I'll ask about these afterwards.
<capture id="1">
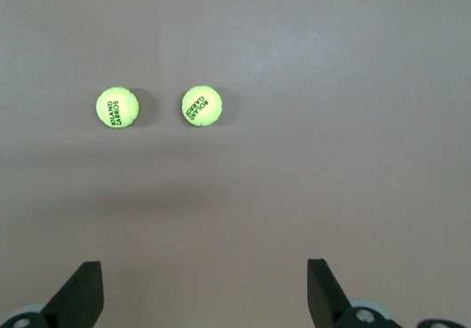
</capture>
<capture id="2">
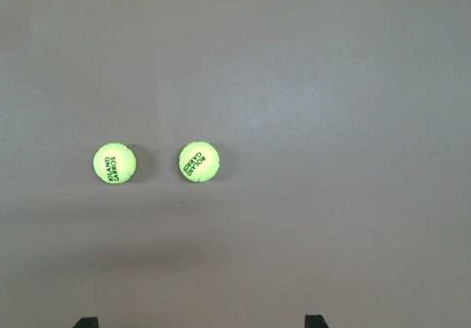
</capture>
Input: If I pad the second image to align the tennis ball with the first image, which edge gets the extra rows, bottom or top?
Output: bottom
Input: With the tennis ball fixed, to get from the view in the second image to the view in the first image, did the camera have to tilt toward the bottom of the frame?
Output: yes
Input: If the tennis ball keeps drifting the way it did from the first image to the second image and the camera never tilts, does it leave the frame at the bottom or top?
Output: bottom
